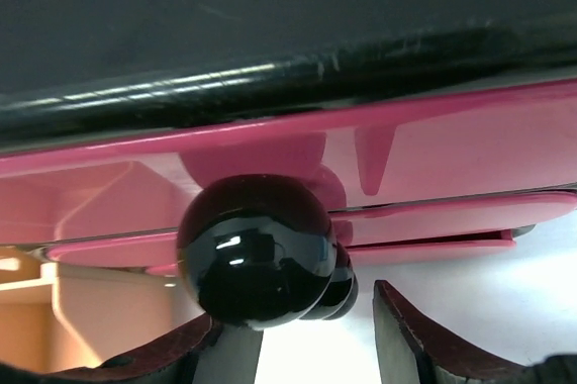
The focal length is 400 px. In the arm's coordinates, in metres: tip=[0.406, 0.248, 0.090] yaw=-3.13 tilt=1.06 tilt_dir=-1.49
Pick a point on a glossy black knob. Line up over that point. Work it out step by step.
Glossy black knob: pixel (256, 251)
Spot straight below the gripper: (316, 289)
Error right in the picture ≈ 0.004 m
Error up in the picture ≈ 0.002 m
Picture right, in the arm's axes = (cos(yaw), sin(yaw)) = (cos(-3.13), sin(-3.13)) = (-1.000, -0.012)
Picture up, in the arm's axes = (-sin(yaw), cos(yaw)) = (0.012, -1.000)
Move = error right × picture right + error up × picture up = 0.004 × (-1.000, -0.012) + 0.002 × (0.012, -1.000) = (-0.004, -0.002) m
New position = tip + move = (0.406, 0.248) + (-0.004, -0.002) = (0.402, 0.246) m
Distance to move = √((-0.004)² + (-0.002)²) = 0.004 m
Lined up to begin with (within 0.02 m)? 0.004 < 0.02, so yes
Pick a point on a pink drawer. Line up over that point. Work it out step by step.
Pink drawer: pixel (455, 131)
Spot straight below the gripper: (316, 289)
Error right in the picture ≈ 0.038 m
Error up in the picture ≈ 0.020 m
Picture right, in the arm's axes = (cos(yaw), sin(yaw)) = (cos(-3.13), sin(-3.13)) = (-1.000, -0.012)
Picture up, in the arm's axes = (-sin(yaw), cos(yaw)) = (0.012, -1.000)
Move = error right × picture right + error up × picture up = 0.038 × (-1.000, -0.012) + 0.020 × (0.012, -1.000) = (-0.038, -0.020) m
New position = tip + move = (0.406, 0.248) + (-0.038, -0.020) = (0.368, 0.228) m
Distance to move = √((-0.038)² + (-0.020)²) = 0.043 m
Lined up to begin with (within 0.02 m)? 0.043 ≥ 0.02, so no
